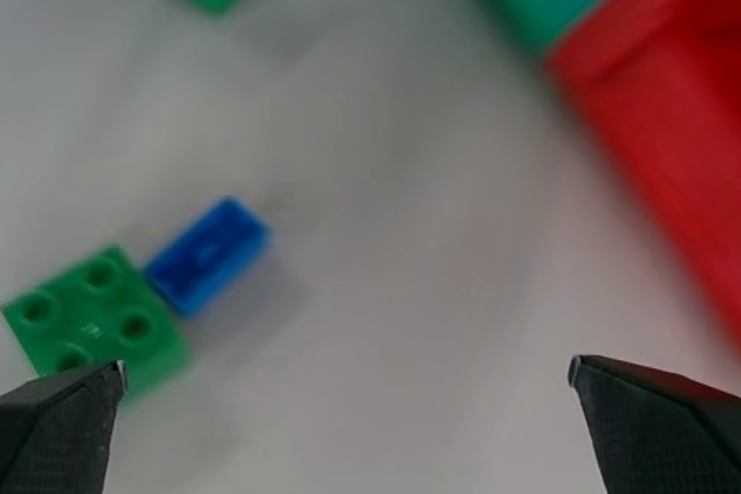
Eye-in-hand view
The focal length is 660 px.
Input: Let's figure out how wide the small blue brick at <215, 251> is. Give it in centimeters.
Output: 1.9 centimeters
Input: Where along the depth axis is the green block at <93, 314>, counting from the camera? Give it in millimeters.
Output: 170 millimeters
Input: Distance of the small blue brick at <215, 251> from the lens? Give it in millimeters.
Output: 186 millimeters
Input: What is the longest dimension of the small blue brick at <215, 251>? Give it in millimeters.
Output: 35 millimeters
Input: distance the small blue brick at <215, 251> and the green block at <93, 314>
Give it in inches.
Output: 1.5 inches
